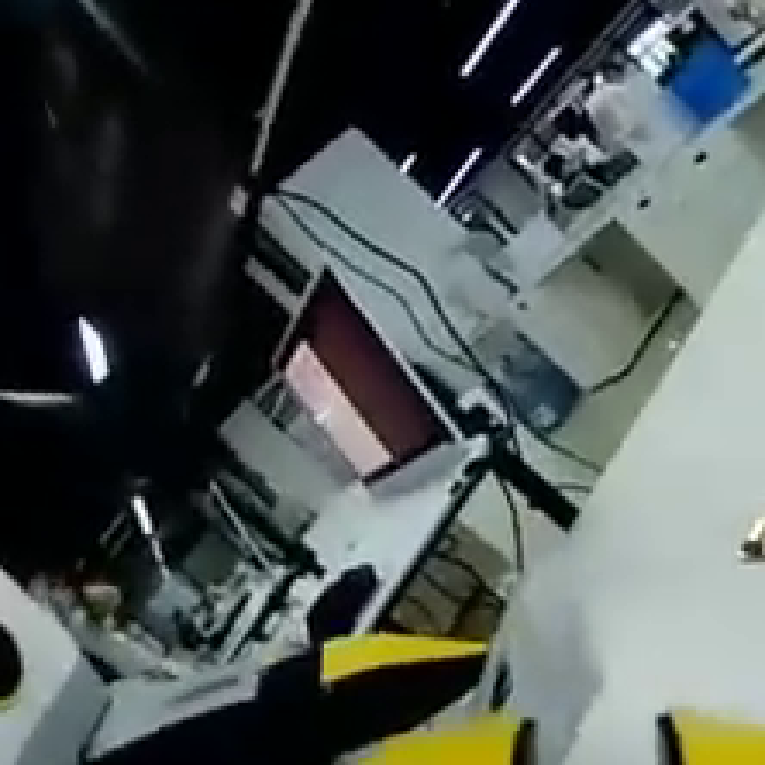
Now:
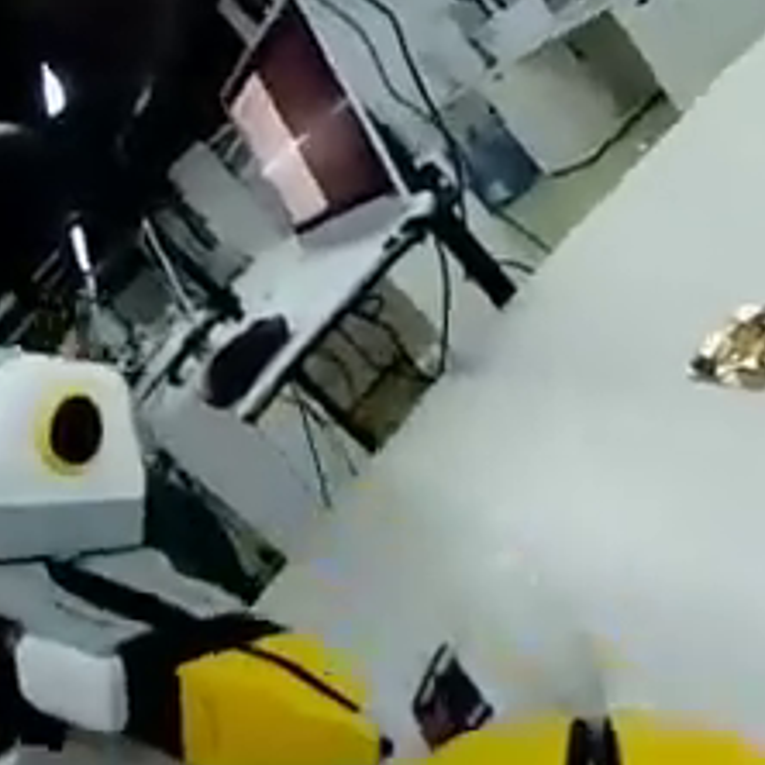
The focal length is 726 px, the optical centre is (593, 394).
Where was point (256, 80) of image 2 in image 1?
[305, 348]
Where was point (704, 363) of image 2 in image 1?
[752, 546]
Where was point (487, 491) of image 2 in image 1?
[581, 690]
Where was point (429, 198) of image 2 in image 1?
[484, 439]
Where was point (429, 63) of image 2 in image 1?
[452, 300]
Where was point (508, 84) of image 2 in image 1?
[533, 309]
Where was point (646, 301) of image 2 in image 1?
[694, 499]
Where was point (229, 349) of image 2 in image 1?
[321, 603]
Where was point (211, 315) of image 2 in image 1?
[290, 571]
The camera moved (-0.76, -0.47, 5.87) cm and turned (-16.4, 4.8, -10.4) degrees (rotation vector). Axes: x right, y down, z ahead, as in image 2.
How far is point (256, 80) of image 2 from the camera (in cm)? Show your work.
Match in image 1: (305, 348)
Lens distortion: too large to triangulate
Depth ≈ 68.5 cm
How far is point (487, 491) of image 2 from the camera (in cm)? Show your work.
Match in image 1: (581, 690)
Lens distortion: too large to triangulate
Depth ≈ 46.5 cm
